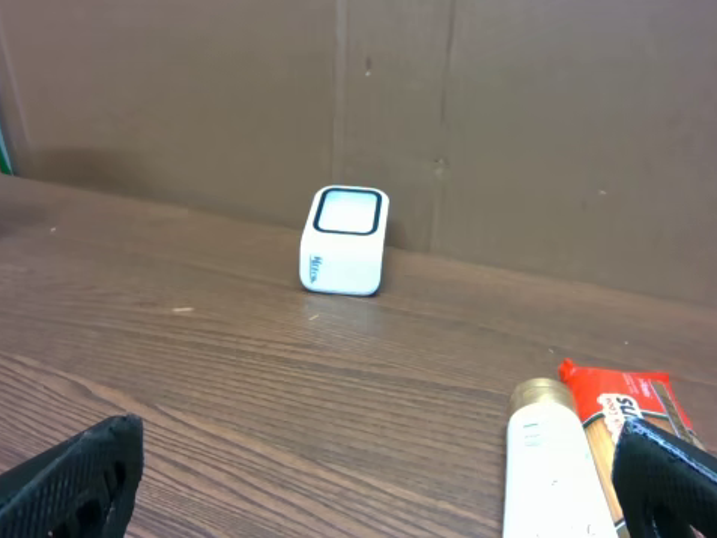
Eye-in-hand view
1. How far ahead along the tool axis is the white Pantene tube seen at column 555, row 505 from the TCP? Use cm. Use a full sentence.
Depth-wise, along the approach, the white Pantene tube seen at column 555, row 505 lies in front of the fingers by 10.8 centimeters.
2. Would the gripper have to move left or right to meet the white Pantene tube seen at column 555, row 505? Use a full sentence.
In the photo, the white Pantene tube seen at column 555, row 505 is found to the right of the gripper.
3. In the wrist-mounted camera's picture, how far above or below the tool's aim does the white Pantene tube seen at column 555, row 505 appear? Use cm. Use a full sentence.
Looking through the wrist camera, the vertical separation between the gripper's forward line and the white Pantene tube seen at column 555, row 505 is 14.9 centimeters down.
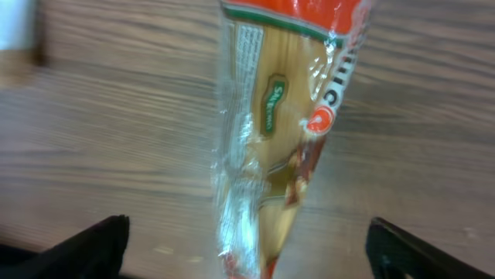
4. How far ahead along the tool axis is the cream tube seen at column 21, row 70 from the TCP? Use cm. Use a full sentence.
Depth-wise, along the approach, the cream tube seen at column 21, row 70 lies in front of the fingers by 13.3 centimeters.
5. Would the gripper have to move left or right to meet the cream tube seen at column 21, row 70? Use a full sentence.
In the photo, the cream tube seen at column 21, row 70 is found to the left of the gripper.
6. In the wrist-mounted camera's picture, how far above or below the tool's aim does the cream tube seen at column 21, row 70 appear? Use cm. Use a full sentence.
Looking through the wrist camera, the vertical separation between the gripper's forward line and the cream tube seen at column 21, row 70 is 3.8 centimeters up.
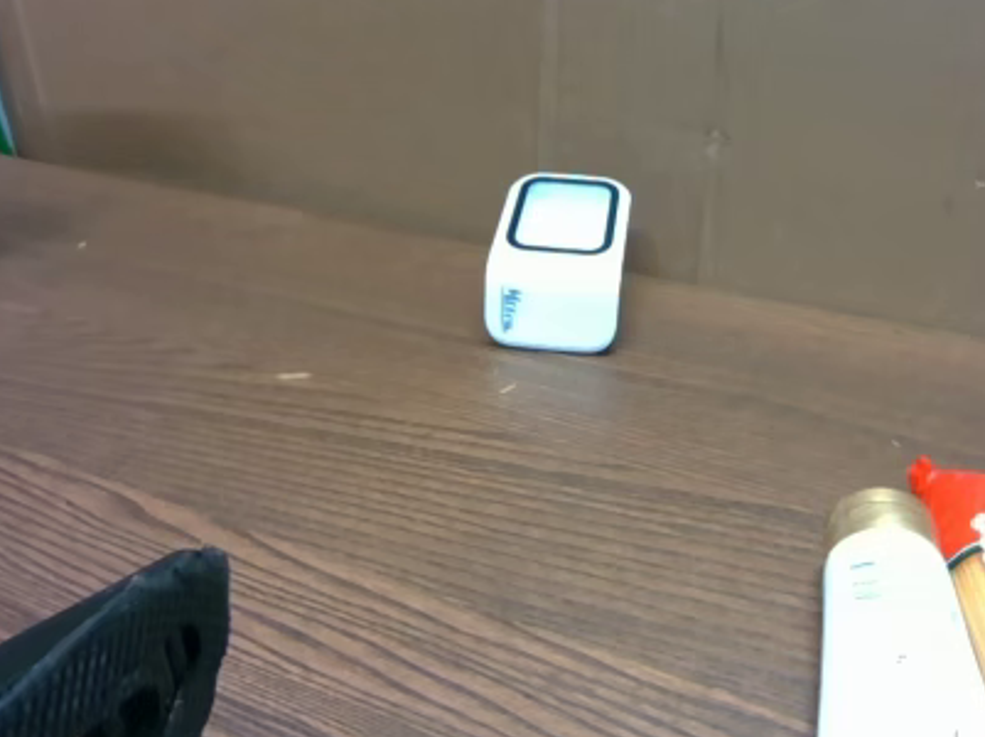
7. How far ahead along the tool axis is the white Pantene tube seen at column 902, row 696 from the TCP? Use cm. Use a full sentence.
Depth-wise, along the approach, the white Pantene tube seen at column 902, row 696 lies in front of the fingers by 10.8 centimeters.
8. Would the gripper have to move left or right to meet the white Pantene tube seen at column 902, row 696? Use a full sentence.
In the photo, the white Pantene tube seen at column 902, row 696 is found to the right of the gripper.
9. In the wrist-mounted camera's picture, how far above or below the tool's aim does the white Pantene tube seen at column 902, row 696 appear? Use cm. Use a full sentence.
Looking through the wrist camera, the vertical separation between the gripper's forward line and the white Pantene tube seen at column 902, row 696 is 14.9 centimeters down.
